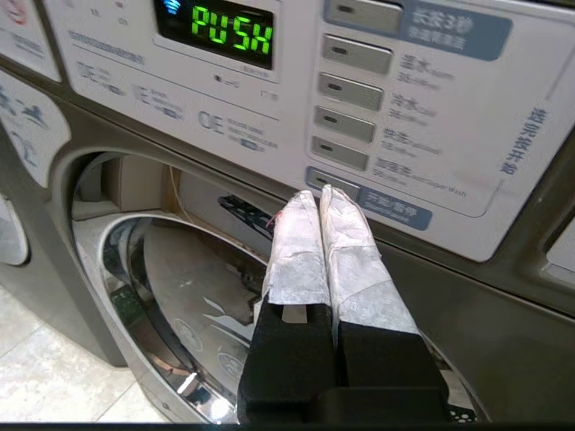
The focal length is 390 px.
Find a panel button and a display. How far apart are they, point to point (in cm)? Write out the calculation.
Panel button: at (347, 124), depth ≈ 17.4 cm
Display: at (219, 26), depth ≈ 17.6 cm
Gap in the image plane ≈ 7.4 cm
Depth gap = 17.6 − 17.4 = 0.2 cm
Distance = √(gap in the image plane² + depth gap²) = √(7.4² + 0.2²) = 7.4 cm
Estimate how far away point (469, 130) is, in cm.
15.0
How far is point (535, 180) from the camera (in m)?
0.15
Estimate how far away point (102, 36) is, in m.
0.22
